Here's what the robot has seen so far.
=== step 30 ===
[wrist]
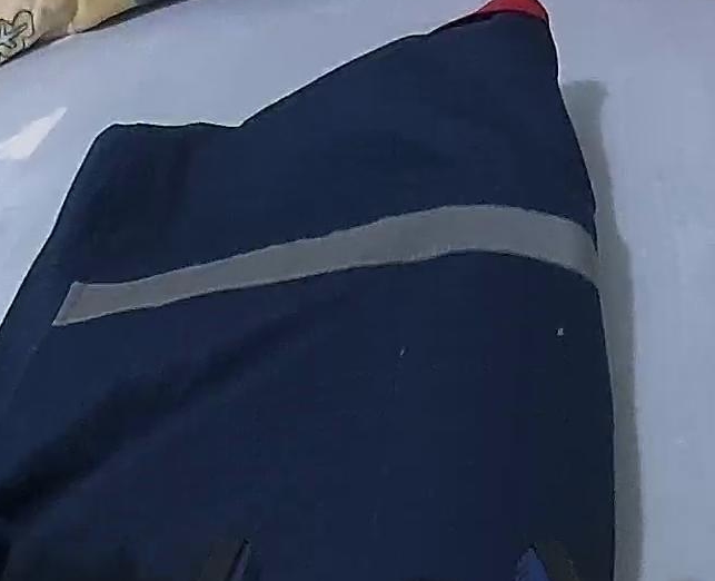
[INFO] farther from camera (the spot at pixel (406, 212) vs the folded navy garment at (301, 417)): The spot at pixel (406, 212).
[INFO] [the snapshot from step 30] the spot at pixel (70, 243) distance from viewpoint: 28.7 centimetres.
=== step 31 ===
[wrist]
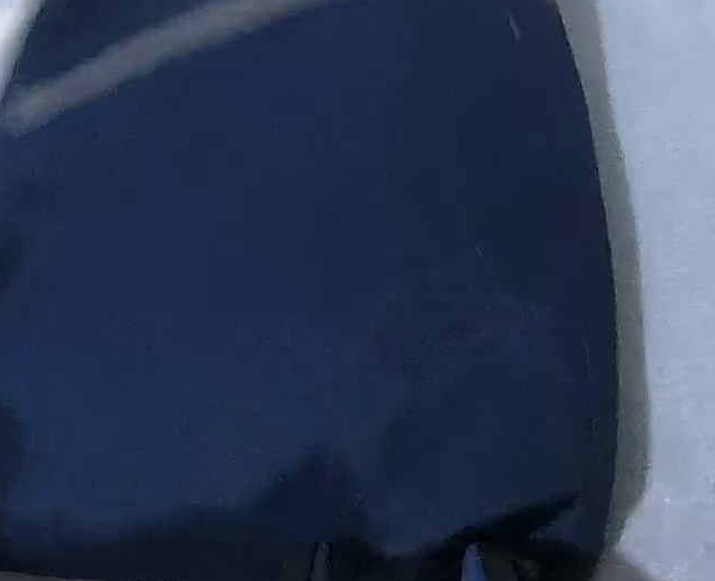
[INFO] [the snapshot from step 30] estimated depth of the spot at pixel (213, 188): 29.7 centimetres.
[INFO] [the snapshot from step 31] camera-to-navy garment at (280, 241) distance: 16.7 centimetres.
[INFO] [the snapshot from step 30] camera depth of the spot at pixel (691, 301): 25.2 centimetres.
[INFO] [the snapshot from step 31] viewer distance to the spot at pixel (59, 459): 16.9 centimetres.
